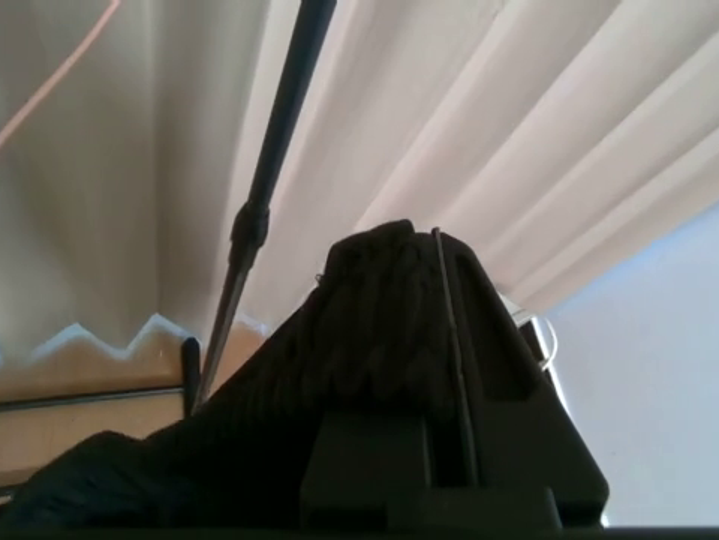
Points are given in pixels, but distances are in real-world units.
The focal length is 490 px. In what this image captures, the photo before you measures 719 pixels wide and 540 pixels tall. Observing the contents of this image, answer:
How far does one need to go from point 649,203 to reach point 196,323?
1040mm

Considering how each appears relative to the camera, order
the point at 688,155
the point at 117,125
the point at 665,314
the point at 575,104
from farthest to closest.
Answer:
the point at 665,314 → the point at 688,155 → the point at 575,104 → the point at 117,125

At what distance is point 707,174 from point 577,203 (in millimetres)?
262

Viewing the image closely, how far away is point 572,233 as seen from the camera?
1.083m

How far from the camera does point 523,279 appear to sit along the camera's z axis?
124.5 cm

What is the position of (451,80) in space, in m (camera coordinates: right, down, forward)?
(0.120, -0.246, 0.616)

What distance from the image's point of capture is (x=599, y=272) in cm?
122.6

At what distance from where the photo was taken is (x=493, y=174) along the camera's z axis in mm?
842

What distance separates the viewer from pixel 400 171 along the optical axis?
755 mm

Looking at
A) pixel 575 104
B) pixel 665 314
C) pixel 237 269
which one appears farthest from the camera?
pixel 665 314

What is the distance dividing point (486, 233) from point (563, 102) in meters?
0.353

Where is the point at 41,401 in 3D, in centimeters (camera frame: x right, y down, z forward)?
(-66.6, 27.5, 102.9)

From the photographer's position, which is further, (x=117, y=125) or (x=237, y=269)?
(x=117, y=125)

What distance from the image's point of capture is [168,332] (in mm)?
1186

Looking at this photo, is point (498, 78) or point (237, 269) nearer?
point (237, 269)

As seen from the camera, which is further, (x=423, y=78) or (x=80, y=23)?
(x=423, y=78)

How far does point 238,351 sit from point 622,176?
3.167 ft

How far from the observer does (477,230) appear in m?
0.998

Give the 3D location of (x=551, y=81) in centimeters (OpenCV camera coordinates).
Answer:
(27.8, -27.1, 67.5)

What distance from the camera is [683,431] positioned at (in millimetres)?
1033

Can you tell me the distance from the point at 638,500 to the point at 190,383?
3.628ft

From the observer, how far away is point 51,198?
0.707 metres

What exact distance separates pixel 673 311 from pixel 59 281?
130.4cm
